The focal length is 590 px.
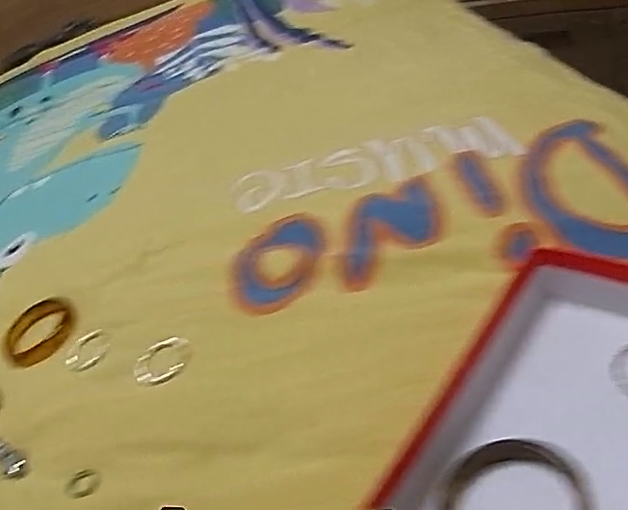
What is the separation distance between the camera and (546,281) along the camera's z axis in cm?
35.9

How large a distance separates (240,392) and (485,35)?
2.699 feet

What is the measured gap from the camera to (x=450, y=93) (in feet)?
2.32

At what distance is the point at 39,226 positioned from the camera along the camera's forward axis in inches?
27.53

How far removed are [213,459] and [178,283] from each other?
194mm

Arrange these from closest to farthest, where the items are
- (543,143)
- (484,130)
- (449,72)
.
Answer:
(543,143), (484,130), (449,72)

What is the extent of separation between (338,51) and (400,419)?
823mm

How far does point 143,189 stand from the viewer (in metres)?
0.69

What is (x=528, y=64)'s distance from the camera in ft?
2.52

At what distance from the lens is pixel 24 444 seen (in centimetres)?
38.1

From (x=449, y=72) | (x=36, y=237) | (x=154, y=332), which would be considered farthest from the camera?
(x=449, y=72)

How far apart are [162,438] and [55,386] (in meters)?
0.13

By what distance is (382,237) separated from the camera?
18.13 inches

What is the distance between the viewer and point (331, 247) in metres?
0.47

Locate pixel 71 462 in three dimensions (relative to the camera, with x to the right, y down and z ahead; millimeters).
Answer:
(-161, 133, 354)

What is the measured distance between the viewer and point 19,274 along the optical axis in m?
0.60

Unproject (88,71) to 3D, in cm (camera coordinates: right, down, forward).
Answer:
(-55.2, -48.2, 137.8)

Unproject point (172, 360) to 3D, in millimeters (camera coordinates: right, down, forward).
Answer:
(-101, 73, 411)

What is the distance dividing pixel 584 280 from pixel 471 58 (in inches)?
22.99

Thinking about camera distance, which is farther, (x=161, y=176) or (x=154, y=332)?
(x=161, y=176)

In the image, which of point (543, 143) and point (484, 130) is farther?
point (484, 130)

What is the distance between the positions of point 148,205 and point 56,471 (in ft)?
1.16

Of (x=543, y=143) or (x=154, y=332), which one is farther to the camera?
(x=543, y=143)
